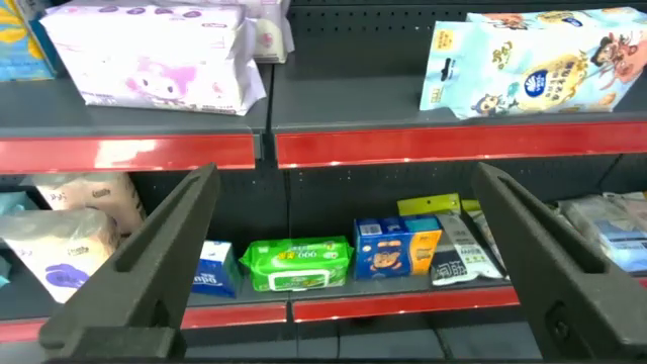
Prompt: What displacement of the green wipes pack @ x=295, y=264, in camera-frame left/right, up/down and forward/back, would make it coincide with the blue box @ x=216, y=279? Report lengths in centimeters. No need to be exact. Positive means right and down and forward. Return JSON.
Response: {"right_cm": -13, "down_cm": 2, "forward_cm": -2}

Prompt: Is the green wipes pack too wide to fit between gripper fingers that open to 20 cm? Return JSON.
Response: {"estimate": false}

